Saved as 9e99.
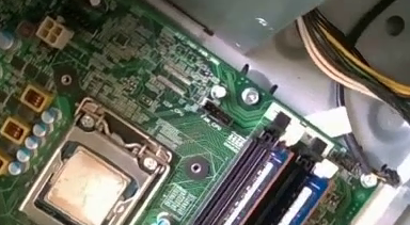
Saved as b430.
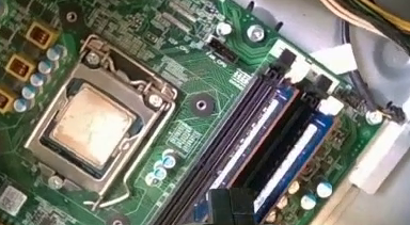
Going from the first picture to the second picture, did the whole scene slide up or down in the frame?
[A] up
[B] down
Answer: A
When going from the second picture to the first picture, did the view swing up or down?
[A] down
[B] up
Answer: B
